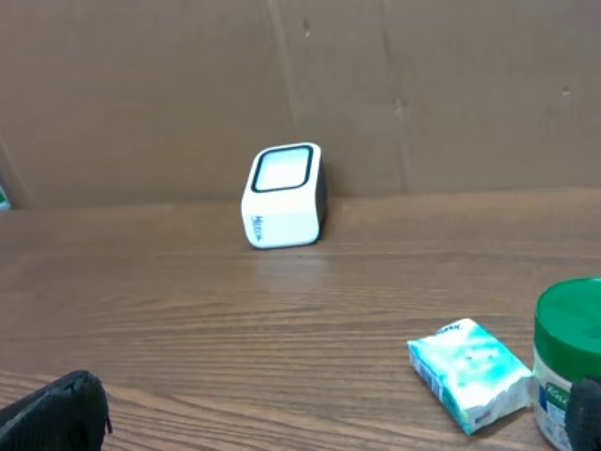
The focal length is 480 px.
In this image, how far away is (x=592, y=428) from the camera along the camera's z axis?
0.270ft

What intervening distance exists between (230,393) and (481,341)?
19.0 cm

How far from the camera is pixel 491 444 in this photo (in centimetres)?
27.8

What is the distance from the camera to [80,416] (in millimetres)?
91

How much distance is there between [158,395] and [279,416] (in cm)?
10.8

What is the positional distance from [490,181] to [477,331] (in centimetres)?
30.5

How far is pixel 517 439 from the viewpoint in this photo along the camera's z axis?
0.905 feet

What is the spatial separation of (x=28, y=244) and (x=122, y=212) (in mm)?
142

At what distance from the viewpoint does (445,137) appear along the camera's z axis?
57.9 cm

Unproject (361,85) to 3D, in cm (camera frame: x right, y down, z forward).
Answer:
(7.7, -17.5, 59.4)

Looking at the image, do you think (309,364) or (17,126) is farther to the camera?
(17,126)

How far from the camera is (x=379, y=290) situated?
1.469 feet

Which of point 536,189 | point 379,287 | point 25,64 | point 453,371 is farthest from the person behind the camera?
point 25,64

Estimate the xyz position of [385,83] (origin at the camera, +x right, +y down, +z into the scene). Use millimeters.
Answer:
(104, -173, 580)

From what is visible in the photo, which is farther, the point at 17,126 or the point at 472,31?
the point at 17,126

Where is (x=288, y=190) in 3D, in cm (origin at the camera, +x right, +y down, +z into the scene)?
(-1.2, -4.0, 55.7)

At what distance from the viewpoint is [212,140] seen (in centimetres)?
72.8

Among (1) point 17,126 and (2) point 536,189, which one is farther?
(1) point 17,126

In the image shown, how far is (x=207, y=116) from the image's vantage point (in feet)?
2.34

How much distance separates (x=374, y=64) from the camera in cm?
57.5

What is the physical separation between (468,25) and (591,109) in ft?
0.53

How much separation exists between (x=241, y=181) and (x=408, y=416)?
49.7 centimetres

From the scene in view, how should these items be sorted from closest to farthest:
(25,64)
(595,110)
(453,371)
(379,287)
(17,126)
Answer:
1. (453,371)
2. (379,287)
3. (595,110)
4. (25,64)
5. (17,126)
